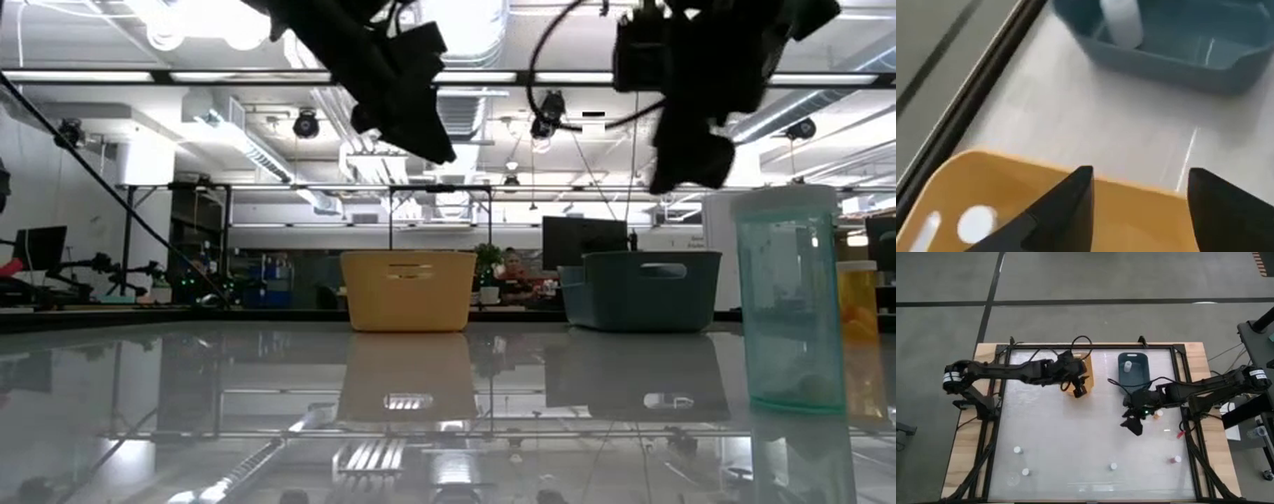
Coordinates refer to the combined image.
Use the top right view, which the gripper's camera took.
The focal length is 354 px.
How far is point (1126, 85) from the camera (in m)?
0.357
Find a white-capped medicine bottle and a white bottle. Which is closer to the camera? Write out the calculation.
White-capped medicine bottle: pixel (977, 223), depth ≈ 24.5 cm
White bottle: pixel (1120, 14), depth ≈ 33.5 cm
Compare the depths: 24.5 < 33.5
Answer: white-capped medicine bottle
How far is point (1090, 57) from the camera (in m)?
0.359
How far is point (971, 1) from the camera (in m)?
1.926
